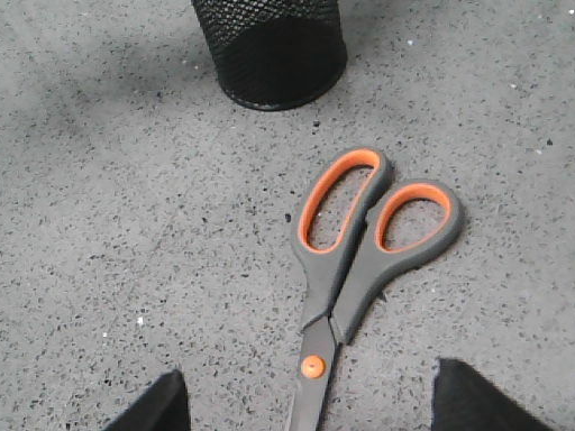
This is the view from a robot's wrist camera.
- the scissors lateral offset from jaws (millimetres): 17 right
- approach-axis distance from the jaw tips to the orange pivot at (313, 364) (millimetres): 105
- the scissors ahead of fingertips along the approach axis (millimetres): 139
